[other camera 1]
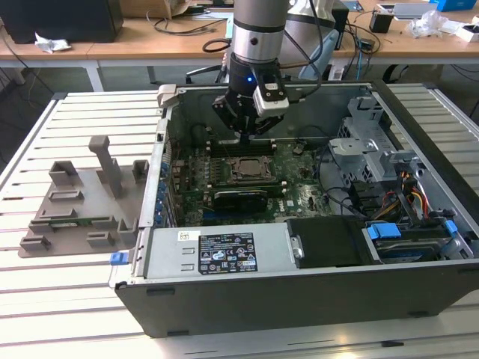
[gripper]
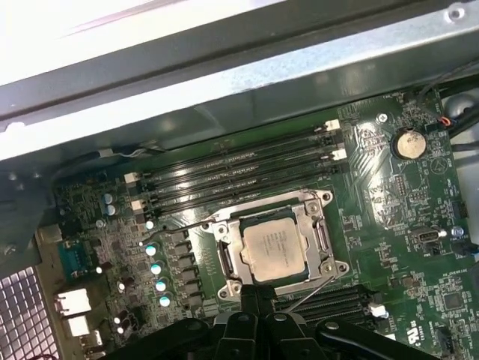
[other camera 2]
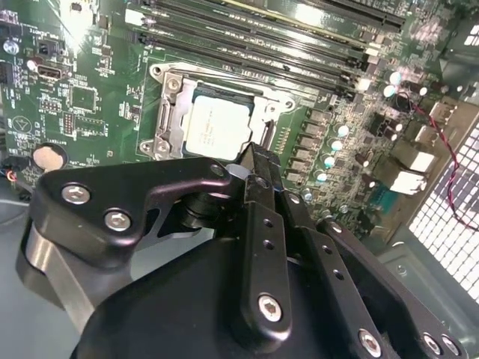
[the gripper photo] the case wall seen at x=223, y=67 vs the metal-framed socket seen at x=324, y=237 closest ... the case wall
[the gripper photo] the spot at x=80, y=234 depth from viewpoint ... 24.0 centimetres
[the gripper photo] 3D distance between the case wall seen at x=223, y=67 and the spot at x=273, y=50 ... 1.3 centimetres
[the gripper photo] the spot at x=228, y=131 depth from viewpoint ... 22.0 centimetres
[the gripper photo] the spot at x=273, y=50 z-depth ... 7.4 centimetres
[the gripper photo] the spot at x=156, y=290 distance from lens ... 23.9 centimetres
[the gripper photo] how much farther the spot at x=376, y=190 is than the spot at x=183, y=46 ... 14.8 centimetres
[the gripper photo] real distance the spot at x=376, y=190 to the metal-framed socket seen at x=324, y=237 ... 5.4 centimetres
